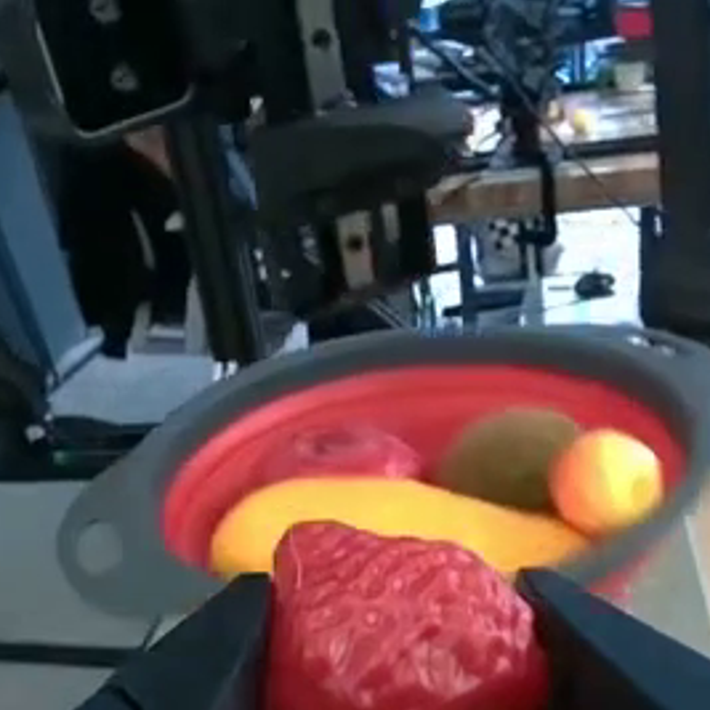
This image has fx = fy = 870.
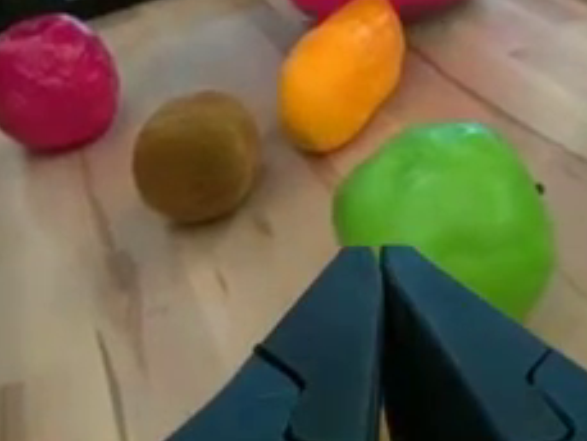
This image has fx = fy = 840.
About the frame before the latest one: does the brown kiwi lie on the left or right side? right
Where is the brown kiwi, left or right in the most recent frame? left
